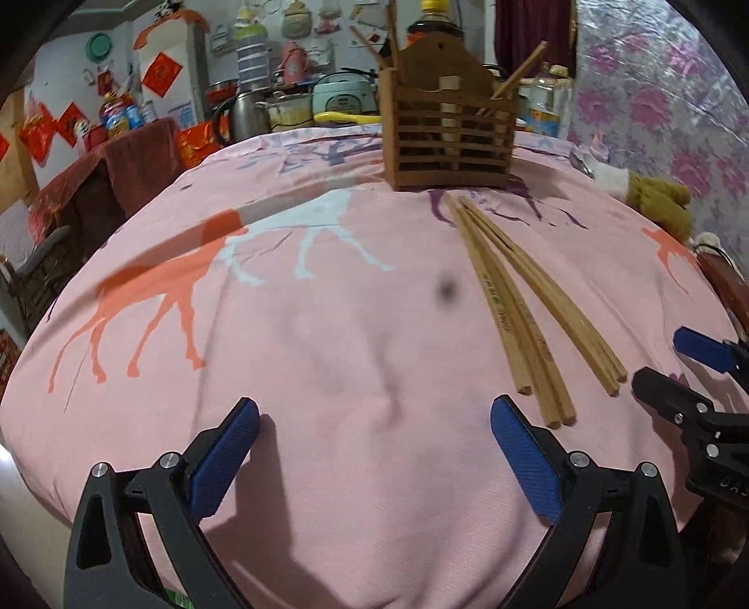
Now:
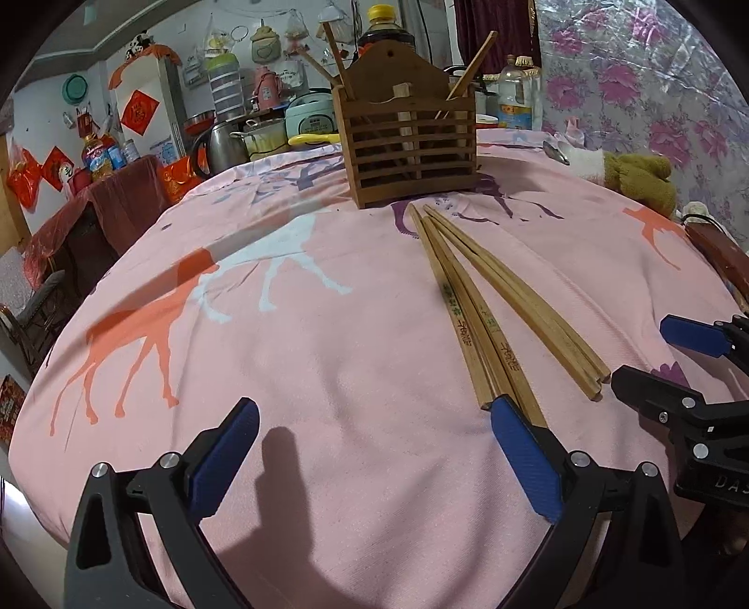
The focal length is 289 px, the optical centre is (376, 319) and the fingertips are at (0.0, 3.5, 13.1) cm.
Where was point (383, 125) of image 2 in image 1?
[427, 113]
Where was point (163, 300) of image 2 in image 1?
[185, 258]
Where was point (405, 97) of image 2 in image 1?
[454, 90]
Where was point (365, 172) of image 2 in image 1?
[405, 156]
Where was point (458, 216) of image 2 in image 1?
[491, 211]
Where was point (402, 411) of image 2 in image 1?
[450, 390]
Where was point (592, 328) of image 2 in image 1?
[613, 332]
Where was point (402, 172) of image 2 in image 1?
[439, 161]
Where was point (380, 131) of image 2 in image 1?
[424, 119]
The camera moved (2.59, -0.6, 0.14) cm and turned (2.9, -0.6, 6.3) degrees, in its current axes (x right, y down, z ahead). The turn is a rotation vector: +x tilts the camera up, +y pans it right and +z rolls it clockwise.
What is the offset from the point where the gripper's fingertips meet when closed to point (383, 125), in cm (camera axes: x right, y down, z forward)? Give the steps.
Same point in image 1: (427, 113)
Lens distortion: too large to triangulate
Estimated depth ~ 23.5 cm
Right of the camera ~ 0.7 cm
Down from the camera ~ -18.9 cm
From the fingertips = (right, down, depth) - fingertips = (0.7, -18.9, 23.5) - (0.0, 3.5, 13.1) = (0.7, -22.4, 10.4) cm
If I closed now, would that point be between the fingertips? no
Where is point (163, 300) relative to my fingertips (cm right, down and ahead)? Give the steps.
Same point in image 1: (185, 258)
Lens distortion: too large to triangulate
Estimated depth ~ 21.0 cm
Right of the camera ~ -19.3 cm
Down from the camera ~ -1.7 cm
From the fingertips = (right, down, depth) - fingertips = (-19.3, -1.7, 21.0) - (0.0, 3.5, 13.1) = (-19.3, -5.2, 7.9) cm
If I closed now, would that point be between the fingertips? no
